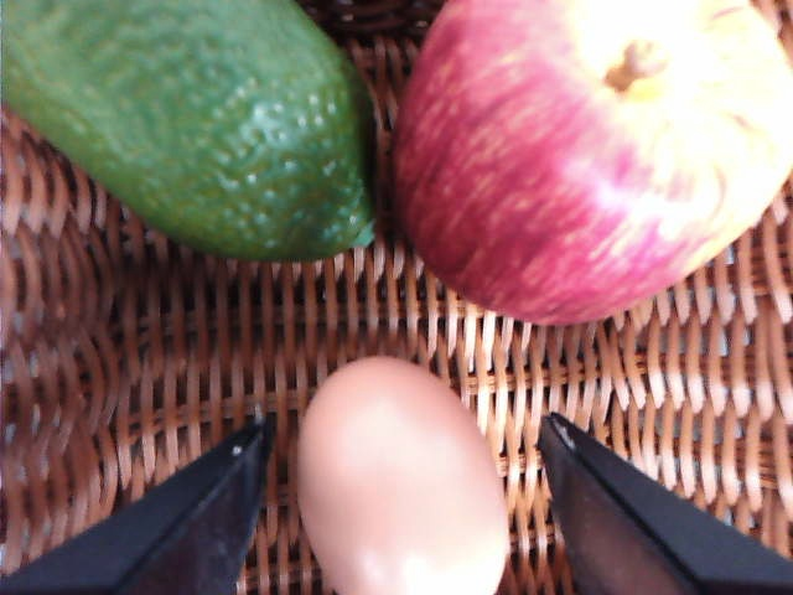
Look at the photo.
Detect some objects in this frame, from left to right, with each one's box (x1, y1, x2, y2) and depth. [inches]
- brown wicker basket: [0, 0, 793, 594], 5.3 in
- green avocado: [2, 0, 373, 260], 3.6 in
- brown egg: [297, 357, 509, 595], 4.2 in
- red apple: [394, 0, 793, 324], 3.2 in

